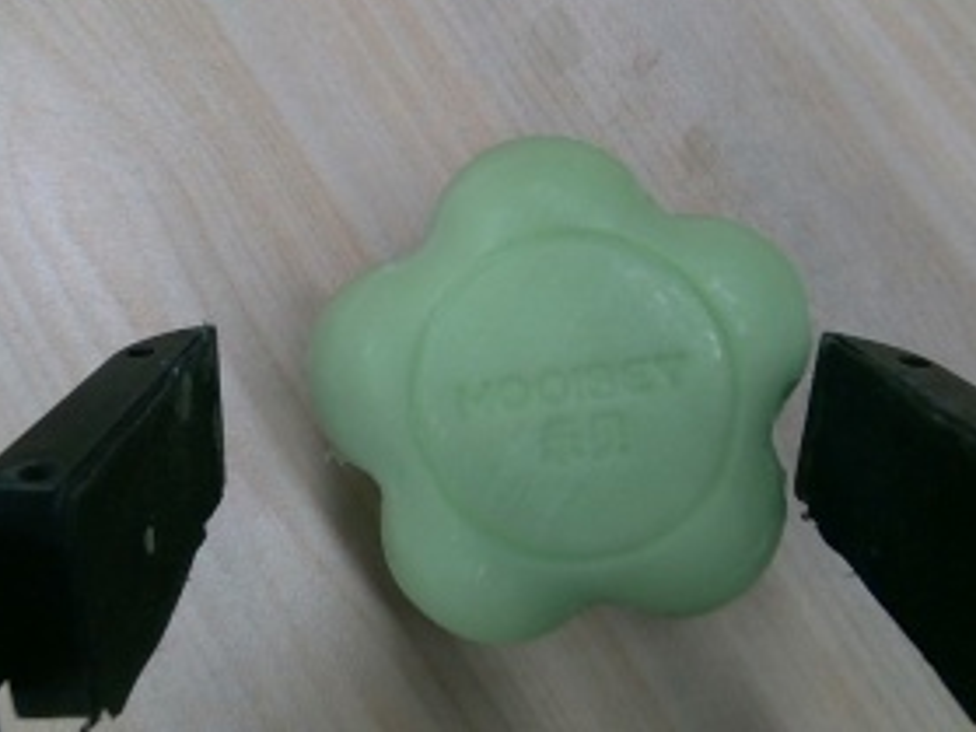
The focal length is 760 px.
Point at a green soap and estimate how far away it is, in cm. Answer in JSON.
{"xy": [557, 362], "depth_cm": 9.0}
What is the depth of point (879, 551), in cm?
8.1
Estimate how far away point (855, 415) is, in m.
0.084
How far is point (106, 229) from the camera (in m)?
0.126
